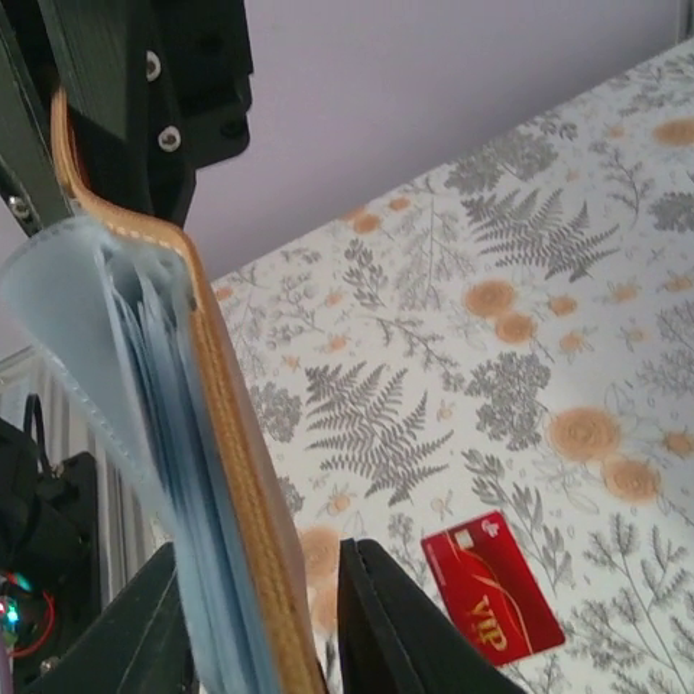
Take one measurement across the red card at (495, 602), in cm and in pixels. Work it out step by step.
Physical size ≈ 8.0 cm
Edges: (457, 527), (522, 656)
Size in the image = √((522 − 457)² + (656 − 527)²) = 144 px
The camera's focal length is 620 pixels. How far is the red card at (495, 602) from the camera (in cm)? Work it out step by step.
Distance from the camera = focal length × physical size / size in the image = 620 × 8.0 / 144 = 34.4 cm
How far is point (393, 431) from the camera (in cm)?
46.4
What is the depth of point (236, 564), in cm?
7.1
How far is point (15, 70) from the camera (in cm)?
12.2
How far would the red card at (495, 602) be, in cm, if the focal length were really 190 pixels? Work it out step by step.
Distance from the camera = focal length × physical size / size in the image = 190 × 8.0 / 144 = 10.6 cm
